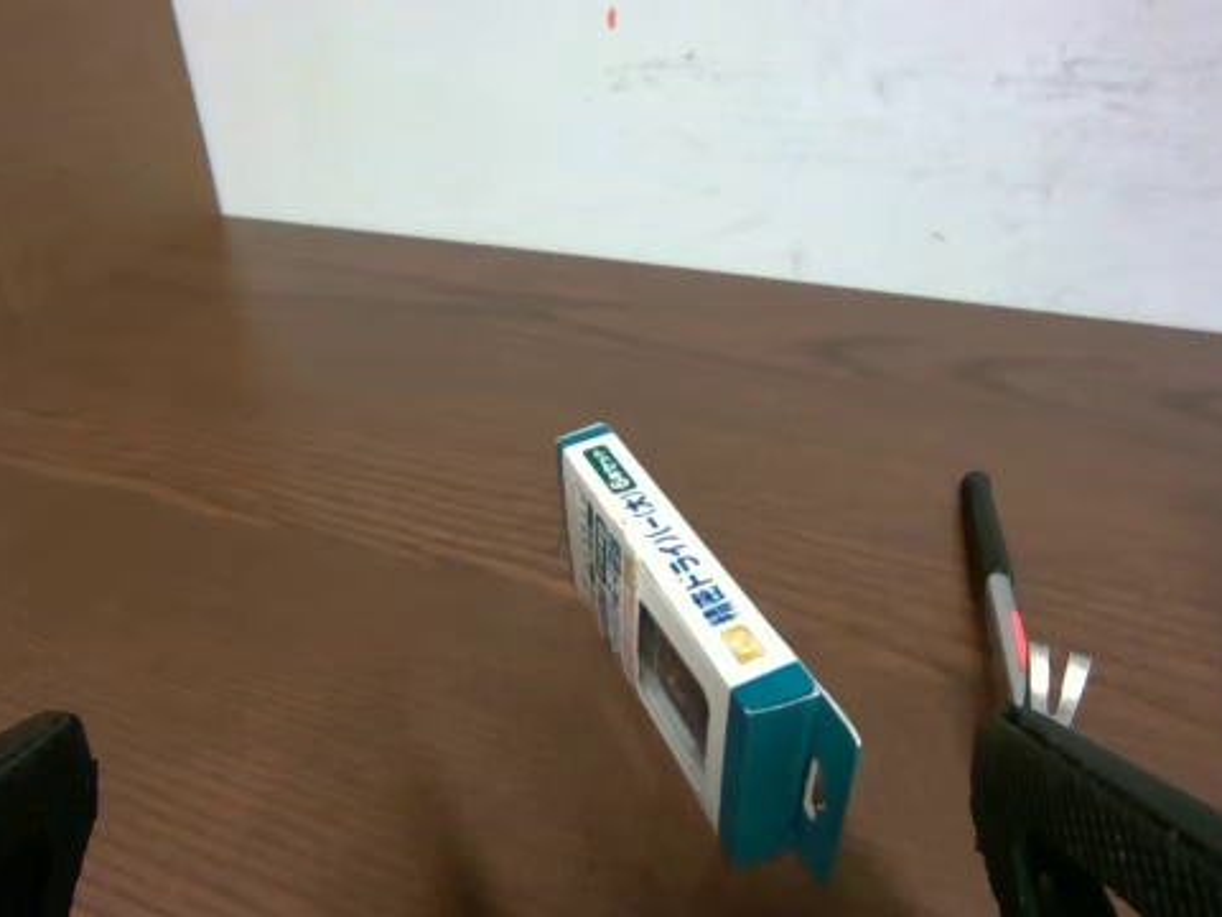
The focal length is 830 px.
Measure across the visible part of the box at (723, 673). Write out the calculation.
Actual size: about 15.7 cm
Edges: (586, 430), (831, 864)
Apparent size = sqrt((831 - 586)^2 + (864 - 430)^2) = 498 px
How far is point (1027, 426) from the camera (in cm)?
44.5
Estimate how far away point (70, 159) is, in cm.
57.6
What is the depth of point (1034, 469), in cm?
41.2
